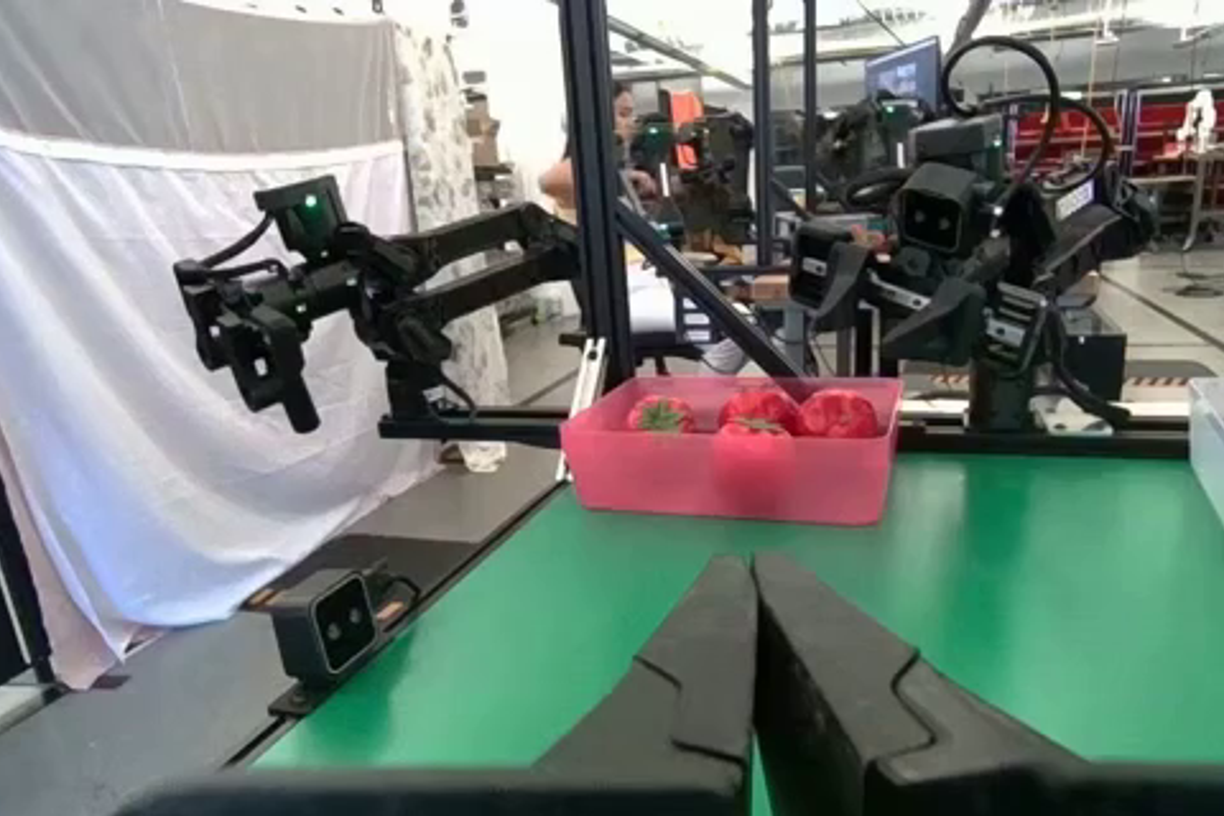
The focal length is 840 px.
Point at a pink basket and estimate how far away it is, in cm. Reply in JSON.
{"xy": [643, 473], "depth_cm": 65.0}
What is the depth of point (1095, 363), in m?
2.554
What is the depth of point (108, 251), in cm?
232.1
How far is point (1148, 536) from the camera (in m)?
0.556
